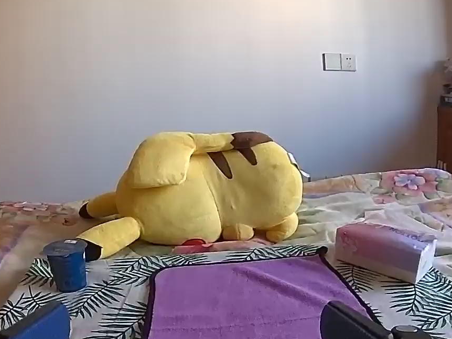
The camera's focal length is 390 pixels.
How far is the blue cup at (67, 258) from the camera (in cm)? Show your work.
True size ≈ 8.2 cm
Edge pixels: (67, 239), (67, 293)
Apparent size = 293 − 239 = 54 px
Distance = focal length × true size / apparent size = 390 × 8.2 / 54 = 59.2 cm
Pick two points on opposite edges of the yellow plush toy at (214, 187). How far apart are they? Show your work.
True size ≈ 49.5 cm
Edge pixels: (93, 197), (306, 180)
Apparent size = √((306 − 93)² + (197 − 180)²) = 214 px
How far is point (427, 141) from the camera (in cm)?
178.6
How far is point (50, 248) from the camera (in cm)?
56.7
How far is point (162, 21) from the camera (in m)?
1.601
